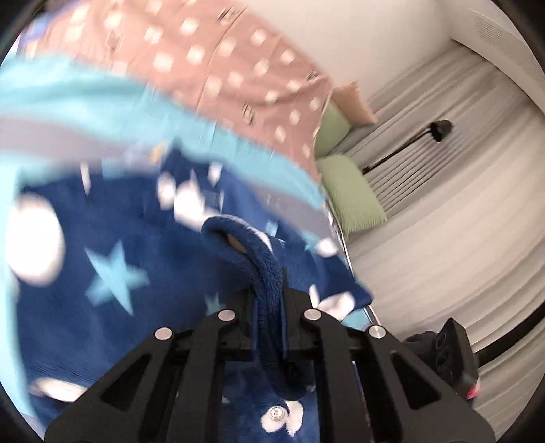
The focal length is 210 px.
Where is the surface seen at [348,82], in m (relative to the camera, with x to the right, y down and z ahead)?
(0.551, -0.967, 1.154)

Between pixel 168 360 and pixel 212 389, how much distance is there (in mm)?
21

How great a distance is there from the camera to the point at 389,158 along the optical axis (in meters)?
1.190

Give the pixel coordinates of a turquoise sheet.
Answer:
[85,92]

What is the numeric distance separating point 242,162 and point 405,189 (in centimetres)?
104.4

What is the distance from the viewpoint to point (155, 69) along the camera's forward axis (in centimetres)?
41.5

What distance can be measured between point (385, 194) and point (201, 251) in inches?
50.92

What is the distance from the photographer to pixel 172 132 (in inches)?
17.91

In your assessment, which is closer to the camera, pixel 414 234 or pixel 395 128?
pixel 414 234

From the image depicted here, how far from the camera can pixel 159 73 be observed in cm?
42.2

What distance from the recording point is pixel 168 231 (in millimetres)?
182

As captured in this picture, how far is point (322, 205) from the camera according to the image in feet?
2.462

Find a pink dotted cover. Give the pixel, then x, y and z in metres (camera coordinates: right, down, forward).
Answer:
(211, 58), at (-0.229, -0.634, 0.613)

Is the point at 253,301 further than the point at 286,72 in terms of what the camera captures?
No

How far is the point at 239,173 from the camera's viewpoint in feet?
1.811

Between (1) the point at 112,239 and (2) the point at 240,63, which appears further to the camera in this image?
(2) the point at 240,63

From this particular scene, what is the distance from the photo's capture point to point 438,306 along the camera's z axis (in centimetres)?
84.3

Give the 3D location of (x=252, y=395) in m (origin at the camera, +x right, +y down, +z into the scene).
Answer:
(-0.016, 0.162, 0.144)

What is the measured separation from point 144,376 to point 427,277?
1333mm
